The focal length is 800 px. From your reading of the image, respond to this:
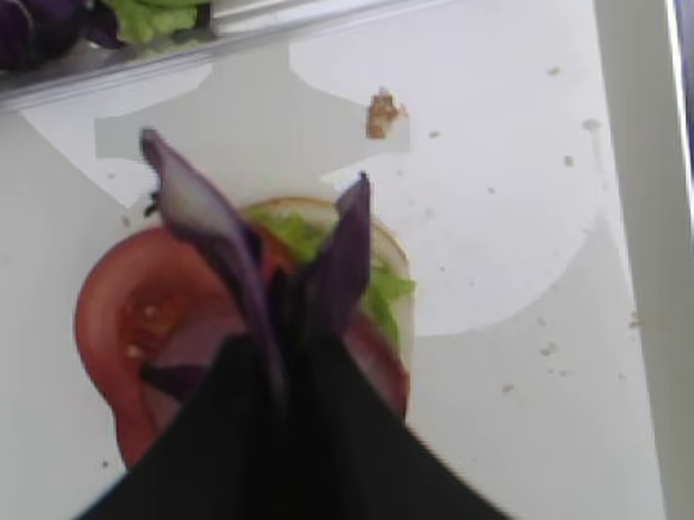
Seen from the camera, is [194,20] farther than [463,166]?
No

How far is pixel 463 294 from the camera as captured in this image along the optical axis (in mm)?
242

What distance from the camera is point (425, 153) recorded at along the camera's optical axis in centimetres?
22.8

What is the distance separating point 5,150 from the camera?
213 mm

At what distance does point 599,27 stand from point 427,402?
0.119 metres

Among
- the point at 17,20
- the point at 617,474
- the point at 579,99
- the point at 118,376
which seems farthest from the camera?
the point at 617,474

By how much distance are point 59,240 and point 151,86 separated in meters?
0.051

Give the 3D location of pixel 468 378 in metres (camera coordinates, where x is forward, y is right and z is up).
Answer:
(0.250, 0.036, -0.035)

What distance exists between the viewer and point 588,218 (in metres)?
0.239

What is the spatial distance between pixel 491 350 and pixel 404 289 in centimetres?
4.8

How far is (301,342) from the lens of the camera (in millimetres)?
117

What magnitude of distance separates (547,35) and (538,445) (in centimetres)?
12.4

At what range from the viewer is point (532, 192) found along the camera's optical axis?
0.772 ft

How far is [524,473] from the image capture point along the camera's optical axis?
26.2 centimetres

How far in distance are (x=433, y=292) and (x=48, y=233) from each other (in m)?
0.113

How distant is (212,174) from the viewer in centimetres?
22.2

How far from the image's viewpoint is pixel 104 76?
0.690ft

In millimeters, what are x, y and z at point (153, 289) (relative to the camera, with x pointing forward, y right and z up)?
(198, -48, -7)

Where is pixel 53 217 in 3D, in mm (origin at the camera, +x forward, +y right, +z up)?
(220, -83, 12)

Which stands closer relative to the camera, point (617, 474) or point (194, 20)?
point (194, 20)

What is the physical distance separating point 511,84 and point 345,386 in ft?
0.483

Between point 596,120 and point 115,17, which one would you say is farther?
point 596,120

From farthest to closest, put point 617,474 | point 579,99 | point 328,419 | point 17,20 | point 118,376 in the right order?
point 617,474 → point 579,99 → point 118,376 → point 17,20 → point 328,419
